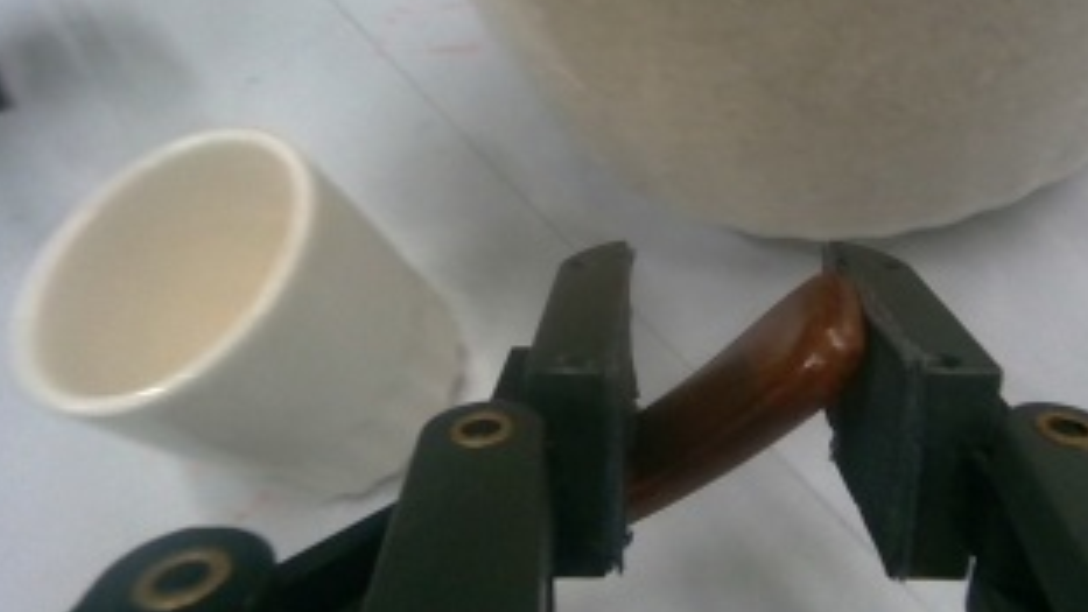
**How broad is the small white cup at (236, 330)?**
6.1 centimetres

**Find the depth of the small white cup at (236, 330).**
12.8 centimetres

